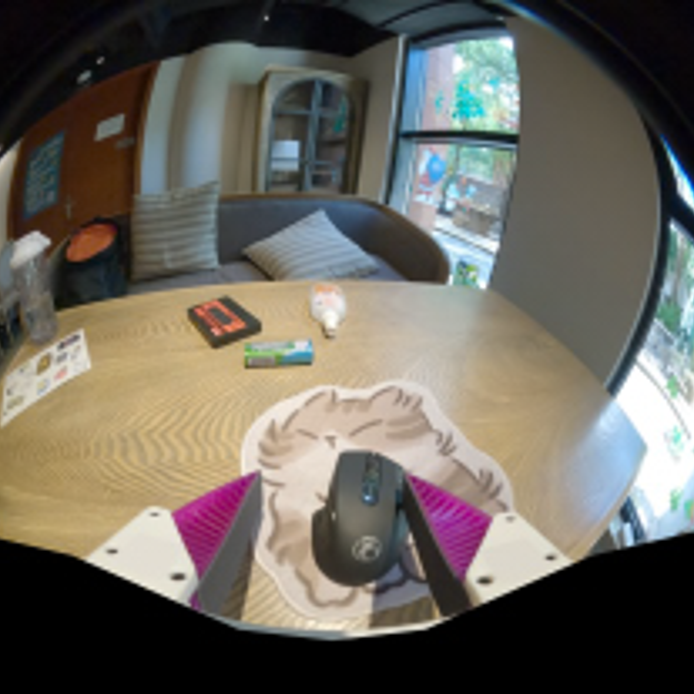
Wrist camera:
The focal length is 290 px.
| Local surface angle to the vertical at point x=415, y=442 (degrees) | 89° |
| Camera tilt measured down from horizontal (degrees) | 33° |
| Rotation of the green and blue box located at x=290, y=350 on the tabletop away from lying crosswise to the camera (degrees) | 14° |
